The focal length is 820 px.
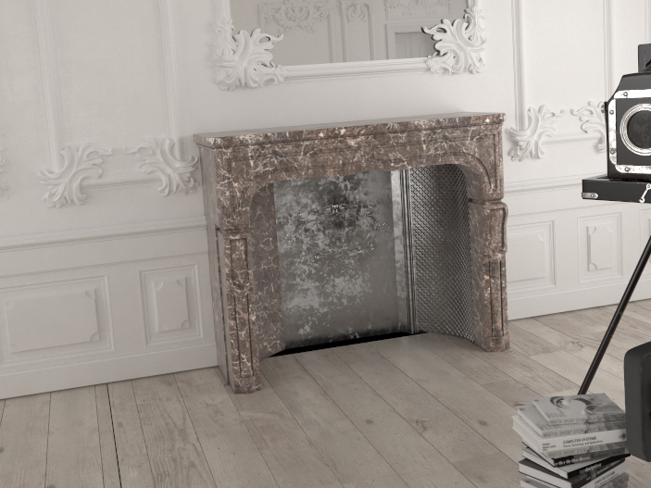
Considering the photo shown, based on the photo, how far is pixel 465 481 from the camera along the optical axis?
3.02 m

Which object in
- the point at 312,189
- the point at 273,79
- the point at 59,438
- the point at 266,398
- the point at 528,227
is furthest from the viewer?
the point at 528,227

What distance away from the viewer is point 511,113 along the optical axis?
15.4 ft

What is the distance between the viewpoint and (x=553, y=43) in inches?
185

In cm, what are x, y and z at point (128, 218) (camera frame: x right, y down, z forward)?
(-100, -13, 413)

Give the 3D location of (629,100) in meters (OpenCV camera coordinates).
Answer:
(1.11, -0.53, 3.02)

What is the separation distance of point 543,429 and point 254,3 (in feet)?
8.49

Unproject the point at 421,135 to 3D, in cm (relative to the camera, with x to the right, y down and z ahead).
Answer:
(48, -54, 404)

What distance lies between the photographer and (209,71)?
13.5 feet

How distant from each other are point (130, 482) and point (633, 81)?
2399 mm

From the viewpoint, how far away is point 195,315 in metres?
4.32

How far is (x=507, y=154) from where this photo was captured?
471 cm

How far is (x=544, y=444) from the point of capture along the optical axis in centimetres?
261

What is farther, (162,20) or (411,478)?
(162,20)

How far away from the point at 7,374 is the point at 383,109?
2379 millimetres

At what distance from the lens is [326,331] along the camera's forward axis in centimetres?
468

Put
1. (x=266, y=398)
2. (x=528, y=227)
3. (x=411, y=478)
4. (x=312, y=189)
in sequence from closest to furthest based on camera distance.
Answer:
(x=411, y=478)
(x=266, y=398)
(x=312, y=189)
(x=528, y=227)

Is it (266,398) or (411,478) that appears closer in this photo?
(411,478)

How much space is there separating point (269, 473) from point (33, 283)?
1656 millimetres

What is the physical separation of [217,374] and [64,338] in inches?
31.3

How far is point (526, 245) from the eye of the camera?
15.8 ft

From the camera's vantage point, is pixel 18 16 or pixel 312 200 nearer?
pixel 18 16

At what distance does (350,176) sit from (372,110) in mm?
392
